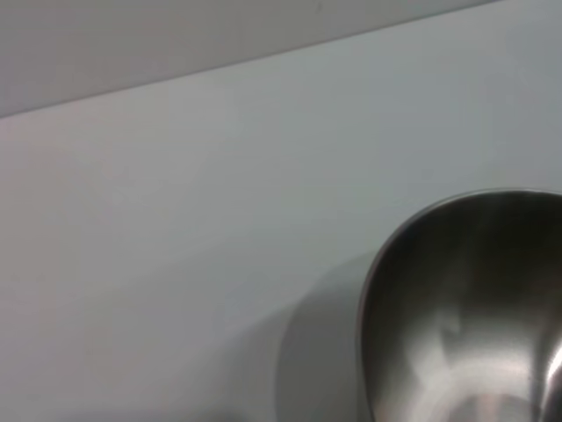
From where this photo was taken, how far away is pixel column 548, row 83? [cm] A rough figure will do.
About 54cm from the camera.
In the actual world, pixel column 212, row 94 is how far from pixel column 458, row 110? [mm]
Around 221mm, point to point.
